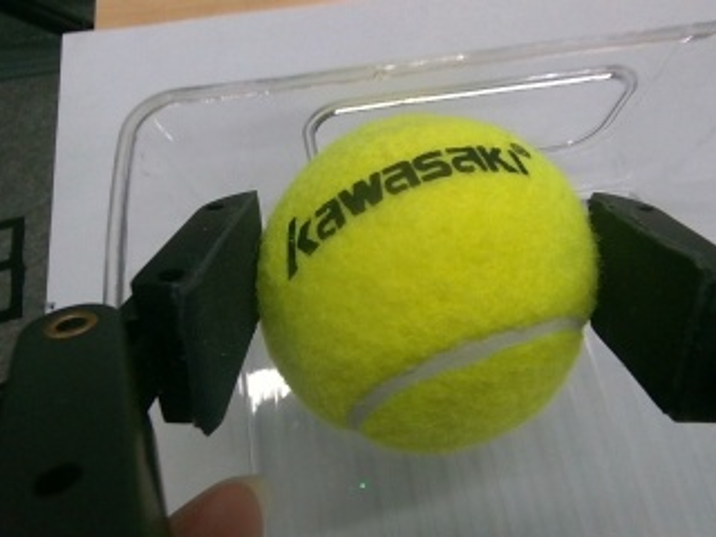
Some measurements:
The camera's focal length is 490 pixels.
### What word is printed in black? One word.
Kawasaki

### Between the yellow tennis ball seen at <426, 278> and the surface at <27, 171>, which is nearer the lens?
The yellow tennis ball seen at <426, 278>

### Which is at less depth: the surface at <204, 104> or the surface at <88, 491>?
The surface at <88, 491>

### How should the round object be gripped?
Gently but firmly, from opposite sides.

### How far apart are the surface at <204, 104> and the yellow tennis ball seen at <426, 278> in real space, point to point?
7.1 cm

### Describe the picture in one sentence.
A black gripper holds a bright yellow Kawasaki tennis ball over a clear plastic tray on a white surface, with a fingertip visible at the bottom.

